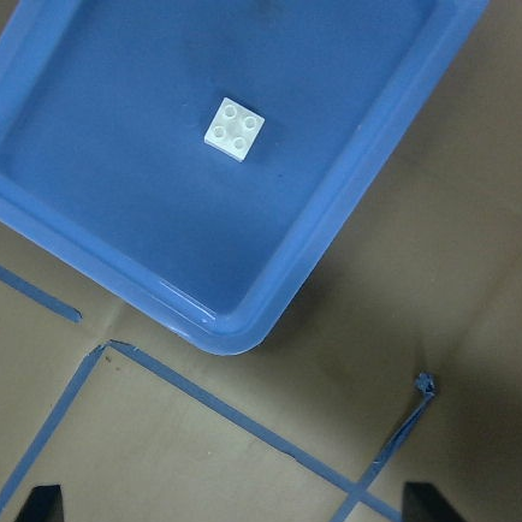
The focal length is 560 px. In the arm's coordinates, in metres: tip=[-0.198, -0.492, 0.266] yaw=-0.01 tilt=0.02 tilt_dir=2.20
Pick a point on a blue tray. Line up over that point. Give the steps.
Blue tray: pixel (75, 143)
Spot straight below the gripper: (216, 337)
Offset right in the picture ≈ -0.102 m
Offset up in the picture ≈ 0.145 m
Picture right, in the arm's axes = (cos(yaw), sin(yaw)) = (cos(-0.01), sin(-0.01)) = (1.000, -0.010)
Picture up, in the arm's axes = (-sin(yaw), cos(yaw)) = (0.010, 1.000)
Move = offset right × picture right + offset up × picture up = -0.102 × (1.000, -0.010) + 0.145 × (0.010, 1.000) = (-0.101, 0.146) m
Goal = tip + move = (-0.198, -0.492) + (-0.101, 0.146) = (-0.299, -0.346) m
Distance to move = √((-0.101)² + 0.146²) = 0.178 m
Lined up already (within 0.02 m)? 0.178 ≥ 0.02, so no
